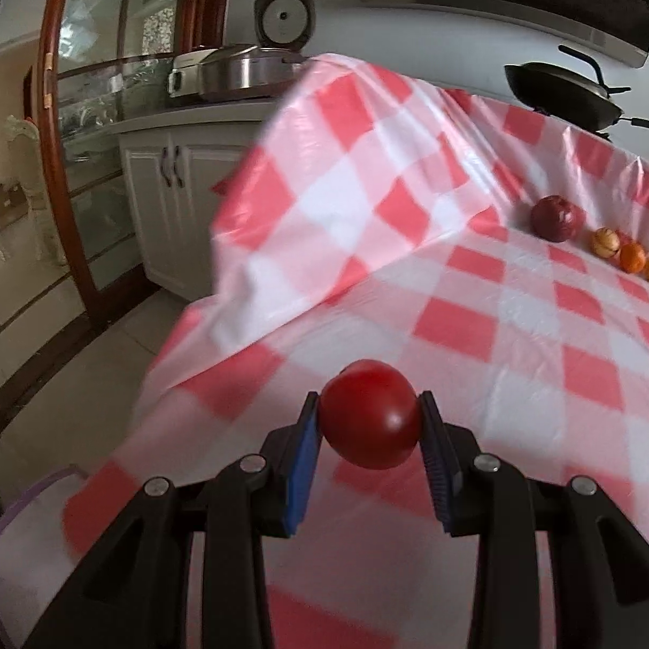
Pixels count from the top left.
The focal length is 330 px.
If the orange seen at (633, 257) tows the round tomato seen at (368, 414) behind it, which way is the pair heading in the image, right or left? right
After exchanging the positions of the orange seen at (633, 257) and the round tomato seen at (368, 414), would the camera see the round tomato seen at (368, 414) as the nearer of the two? no
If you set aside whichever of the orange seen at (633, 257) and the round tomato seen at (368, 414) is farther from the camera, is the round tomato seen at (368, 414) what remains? yes
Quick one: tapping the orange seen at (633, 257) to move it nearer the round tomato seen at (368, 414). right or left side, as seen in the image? right
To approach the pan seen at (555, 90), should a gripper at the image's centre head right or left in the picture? right
